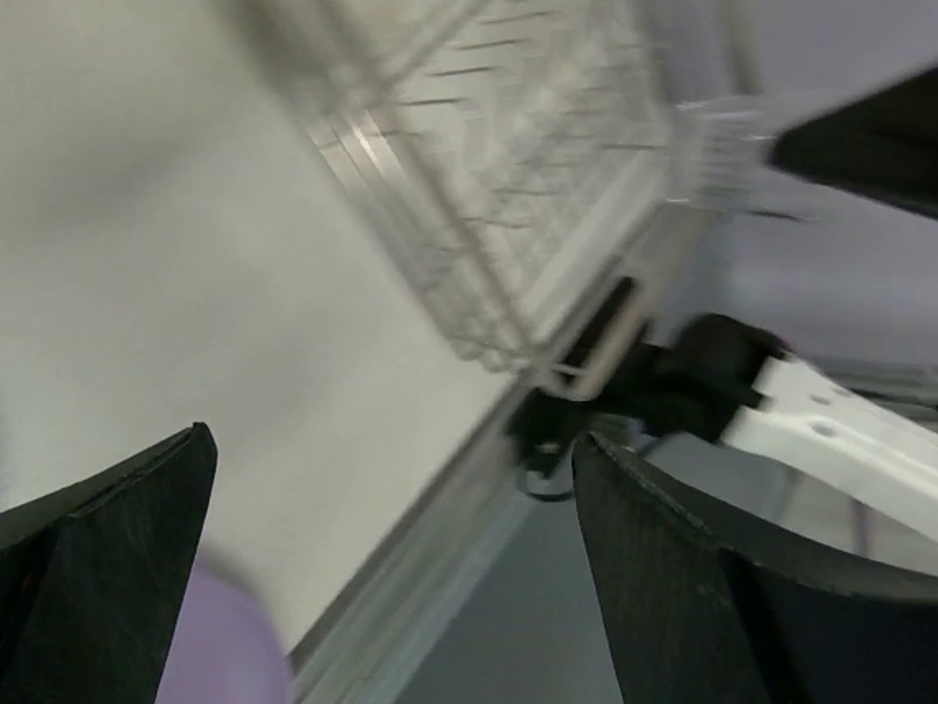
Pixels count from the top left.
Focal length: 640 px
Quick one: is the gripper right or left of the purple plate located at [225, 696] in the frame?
right

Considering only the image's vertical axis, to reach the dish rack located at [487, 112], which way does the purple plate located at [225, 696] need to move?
up

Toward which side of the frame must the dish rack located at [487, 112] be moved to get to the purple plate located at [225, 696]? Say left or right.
left

